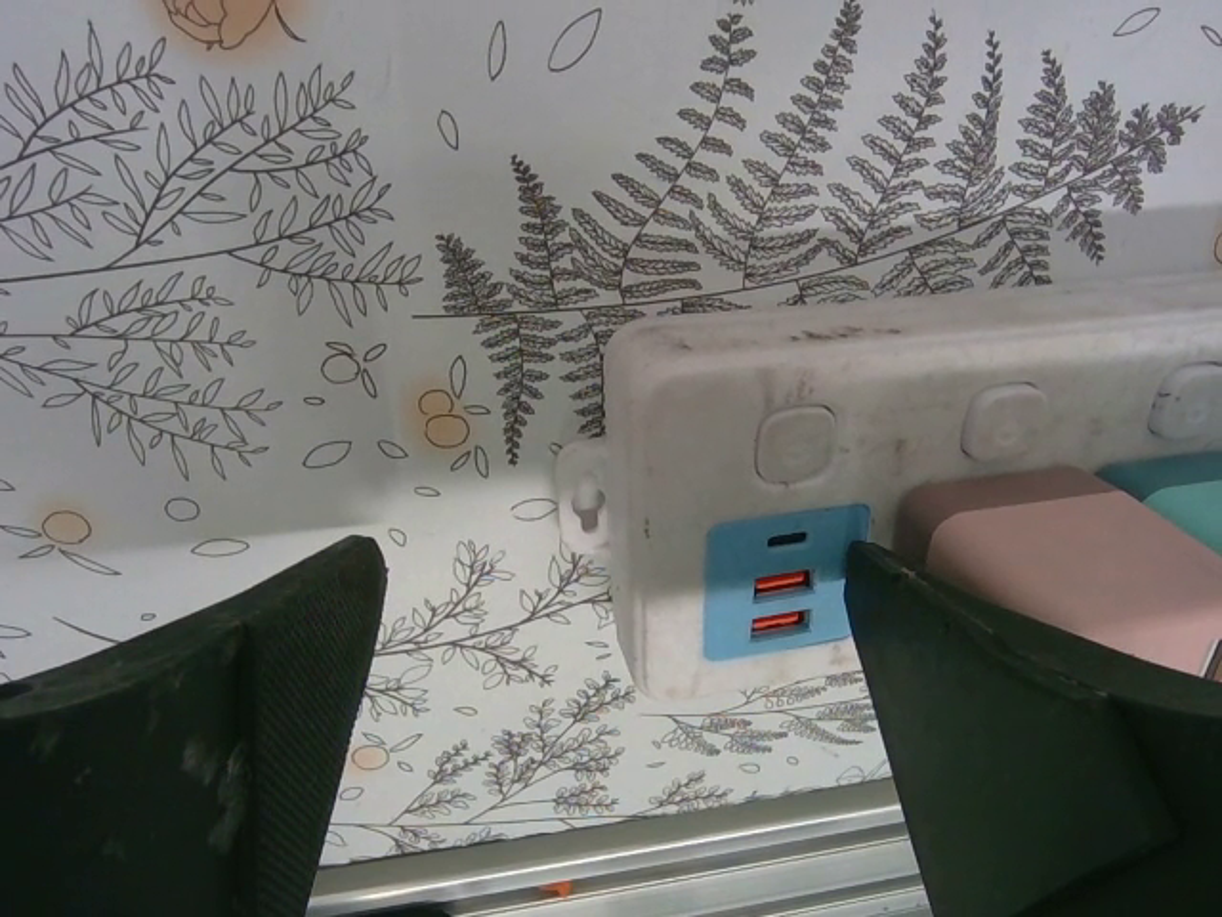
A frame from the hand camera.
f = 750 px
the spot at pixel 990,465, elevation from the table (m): 0.031
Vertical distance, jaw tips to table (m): 0.023
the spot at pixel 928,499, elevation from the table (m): 0.036
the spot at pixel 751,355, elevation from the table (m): 0.029
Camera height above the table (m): 0.145
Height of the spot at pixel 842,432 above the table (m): 0.031
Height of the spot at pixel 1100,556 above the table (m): 0.062
